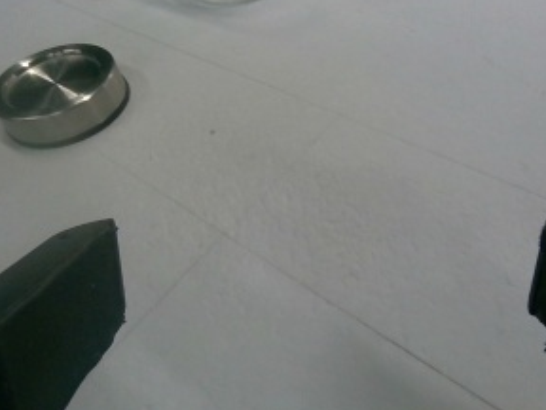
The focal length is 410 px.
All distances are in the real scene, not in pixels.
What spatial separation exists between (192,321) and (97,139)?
0.414 ft

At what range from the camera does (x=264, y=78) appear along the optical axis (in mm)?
248

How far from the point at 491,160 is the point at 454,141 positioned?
0.066ft

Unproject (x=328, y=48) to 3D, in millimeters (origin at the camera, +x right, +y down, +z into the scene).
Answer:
(36, -99, 260)

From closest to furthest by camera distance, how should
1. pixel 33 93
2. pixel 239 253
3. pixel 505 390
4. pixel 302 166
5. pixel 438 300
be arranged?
pixel 505 390 < pixel 438 300 < pixel 239 253 < pixel 302 166 < pixel 33 93

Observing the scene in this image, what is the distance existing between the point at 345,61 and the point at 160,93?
0.375ft

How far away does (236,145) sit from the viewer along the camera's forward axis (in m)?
0.216

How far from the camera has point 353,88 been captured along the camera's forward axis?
0.234 metres

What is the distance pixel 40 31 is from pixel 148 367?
0.283 metres

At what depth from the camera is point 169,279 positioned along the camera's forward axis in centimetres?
17.2

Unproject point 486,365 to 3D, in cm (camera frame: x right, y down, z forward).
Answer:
(7.3, 5.5, 13.7)

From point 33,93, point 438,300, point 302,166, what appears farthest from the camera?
point 33,93

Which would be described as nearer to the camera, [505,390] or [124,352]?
[505,390]

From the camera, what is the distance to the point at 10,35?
316 mm

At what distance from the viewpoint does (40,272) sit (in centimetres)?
6.8

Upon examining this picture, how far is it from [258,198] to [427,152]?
85mm

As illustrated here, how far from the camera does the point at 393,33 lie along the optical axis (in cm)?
26.4

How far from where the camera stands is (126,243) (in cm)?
18.6

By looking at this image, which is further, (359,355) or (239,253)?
(239,253)

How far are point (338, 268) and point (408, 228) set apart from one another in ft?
0.117

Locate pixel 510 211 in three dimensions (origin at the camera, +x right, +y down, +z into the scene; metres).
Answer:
(0.103, 0.003, 0.173)

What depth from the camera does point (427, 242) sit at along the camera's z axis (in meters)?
0.169

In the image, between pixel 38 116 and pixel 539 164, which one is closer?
pixel 539 164
